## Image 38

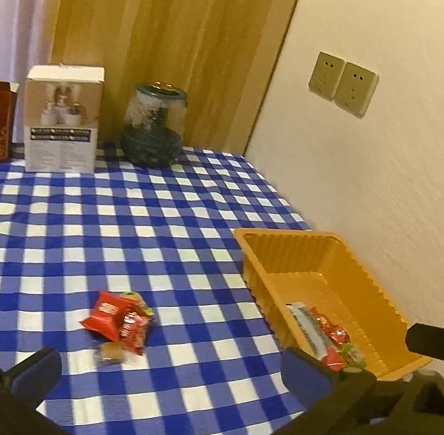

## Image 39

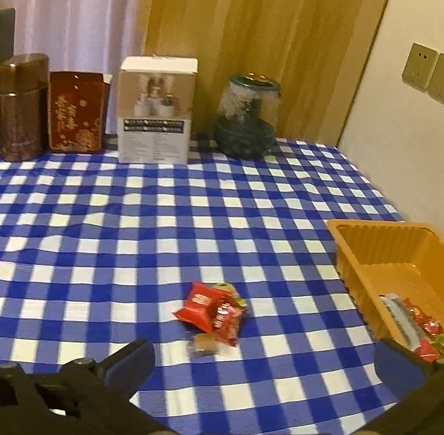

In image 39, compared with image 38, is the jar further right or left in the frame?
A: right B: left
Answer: A
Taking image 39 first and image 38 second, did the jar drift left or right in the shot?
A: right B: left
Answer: B
